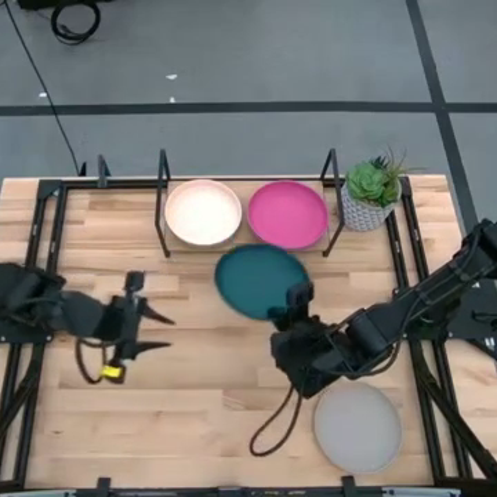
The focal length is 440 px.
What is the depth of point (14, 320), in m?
0.895
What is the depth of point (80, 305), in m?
0.602
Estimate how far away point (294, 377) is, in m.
0.686
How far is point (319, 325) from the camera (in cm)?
76.0
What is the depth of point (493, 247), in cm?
67.5
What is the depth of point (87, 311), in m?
0.605
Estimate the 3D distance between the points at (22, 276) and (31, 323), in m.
0.074
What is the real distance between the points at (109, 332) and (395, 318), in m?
0.425
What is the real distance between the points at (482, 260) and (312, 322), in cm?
28.0
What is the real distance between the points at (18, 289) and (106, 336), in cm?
14.4
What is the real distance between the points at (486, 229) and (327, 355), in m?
0.320
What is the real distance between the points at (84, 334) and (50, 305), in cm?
11.2
